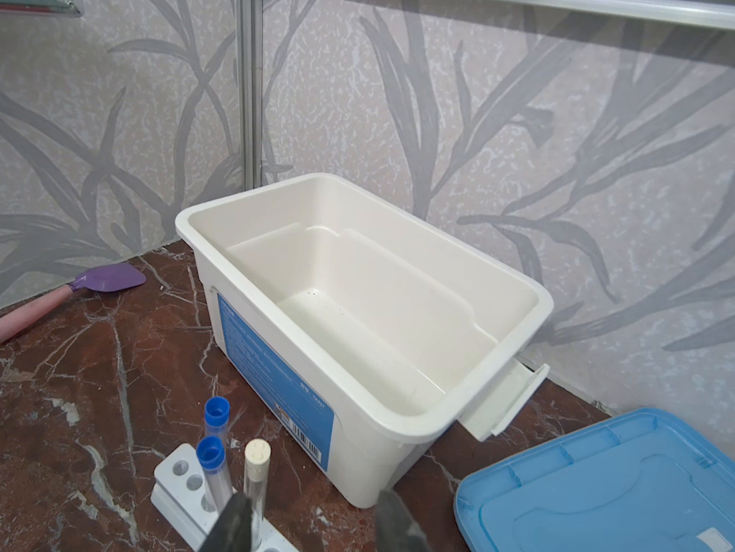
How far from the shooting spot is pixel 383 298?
1.647 ft

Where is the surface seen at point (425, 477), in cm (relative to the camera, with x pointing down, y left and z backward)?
(19.7, -5.7, -39.2)

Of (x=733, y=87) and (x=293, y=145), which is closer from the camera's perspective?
(x=733, y=87)

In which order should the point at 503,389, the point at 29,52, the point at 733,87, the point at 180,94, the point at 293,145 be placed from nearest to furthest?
the point at 503,389
the point at 733,87
the point at 29,52
the point at 180,94
the point at 293,145

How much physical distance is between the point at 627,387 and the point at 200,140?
0.766 metres

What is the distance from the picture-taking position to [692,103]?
413 millimetres

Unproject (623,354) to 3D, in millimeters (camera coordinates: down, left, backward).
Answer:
(95, -315, -521)

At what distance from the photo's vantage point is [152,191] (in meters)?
0.640

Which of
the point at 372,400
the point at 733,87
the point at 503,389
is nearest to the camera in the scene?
the point at 372,400

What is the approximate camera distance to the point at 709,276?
45.1 centimetres

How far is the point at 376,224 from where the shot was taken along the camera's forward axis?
1.583 feet

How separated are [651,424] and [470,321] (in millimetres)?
265

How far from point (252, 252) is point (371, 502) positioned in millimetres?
298

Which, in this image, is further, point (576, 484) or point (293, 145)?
point (293, 145)

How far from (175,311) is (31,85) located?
0.341 meters

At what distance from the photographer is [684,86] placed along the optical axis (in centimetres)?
41.2

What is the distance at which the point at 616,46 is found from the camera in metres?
0.427

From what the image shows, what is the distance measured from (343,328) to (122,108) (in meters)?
0.477

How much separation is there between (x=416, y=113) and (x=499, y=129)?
119 millimetres

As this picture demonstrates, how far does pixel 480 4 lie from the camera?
1.564 ft

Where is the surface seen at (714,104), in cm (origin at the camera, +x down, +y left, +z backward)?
(-14.6, -31.2, -40.6)

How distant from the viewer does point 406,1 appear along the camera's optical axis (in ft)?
1.701

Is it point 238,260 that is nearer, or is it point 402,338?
point 238,260
